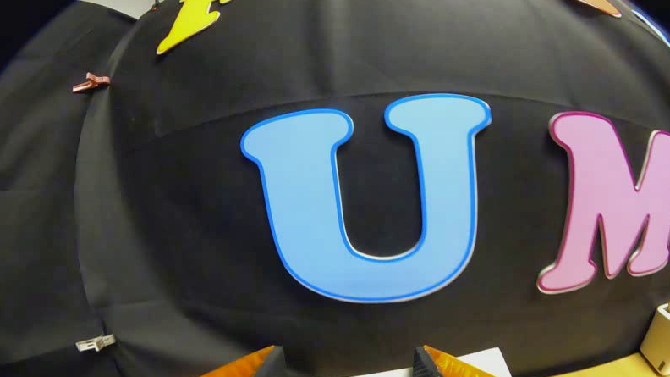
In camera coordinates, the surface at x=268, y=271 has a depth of 411 mm.
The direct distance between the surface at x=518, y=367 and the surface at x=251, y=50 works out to 855 mm.
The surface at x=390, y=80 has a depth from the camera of 334 mm.
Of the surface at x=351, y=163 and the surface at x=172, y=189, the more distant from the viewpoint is the surface at x=172, y=189.
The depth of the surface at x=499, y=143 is 299 mm.
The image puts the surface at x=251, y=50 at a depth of 397 mm.
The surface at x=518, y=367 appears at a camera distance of 340 mm.
